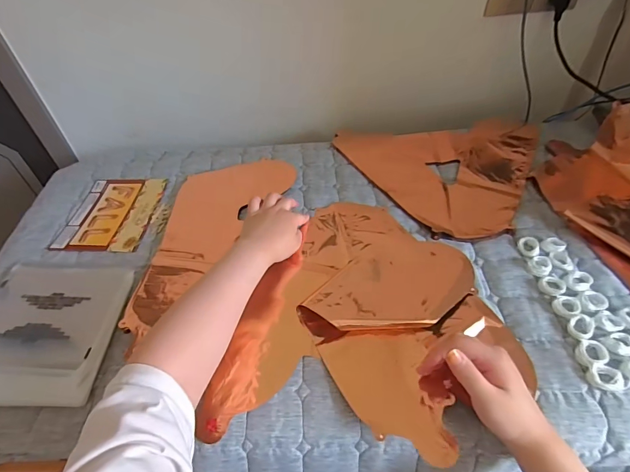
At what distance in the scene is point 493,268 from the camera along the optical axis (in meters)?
0.55

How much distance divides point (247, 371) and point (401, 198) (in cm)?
39.5

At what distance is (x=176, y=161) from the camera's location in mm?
779

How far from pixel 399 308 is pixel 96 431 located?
0.36 m

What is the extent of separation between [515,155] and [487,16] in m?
0.30

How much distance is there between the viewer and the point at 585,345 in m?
0.46

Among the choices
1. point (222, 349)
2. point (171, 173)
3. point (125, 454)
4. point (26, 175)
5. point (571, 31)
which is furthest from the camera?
point (26, 175)

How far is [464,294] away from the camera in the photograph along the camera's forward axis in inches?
20.36

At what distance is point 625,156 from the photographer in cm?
65.8

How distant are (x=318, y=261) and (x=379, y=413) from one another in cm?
24.2

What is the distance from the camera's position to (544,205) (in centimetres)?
63.0

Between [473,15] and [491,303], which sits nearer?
[491,303]

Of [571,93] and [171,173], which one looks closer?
[171,173]

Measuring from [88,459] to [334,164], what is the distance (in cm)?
61.4

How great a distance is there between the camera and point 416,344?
0.46 meters

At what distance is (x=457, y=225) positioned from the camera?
60.6 cm

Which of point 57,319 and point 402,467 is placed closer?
point 402,467

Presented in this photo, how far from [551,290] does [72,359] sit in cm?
64.3

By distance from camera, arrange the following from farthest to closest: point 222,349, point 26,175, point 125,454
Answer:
point 26,175 > point 222,349 > point 125,454

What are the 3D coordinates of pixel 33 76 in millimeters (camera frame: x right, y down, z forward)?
(-653, -370, 810)

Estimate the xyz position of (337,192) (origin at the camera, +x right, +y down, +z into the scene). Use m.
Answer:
(0.039, -0.081, 0.690)

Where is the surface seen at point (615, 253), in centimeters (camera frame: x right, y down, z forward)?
(41.9, 2.6, 54.8)

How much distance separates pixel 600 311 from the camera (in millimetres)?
484
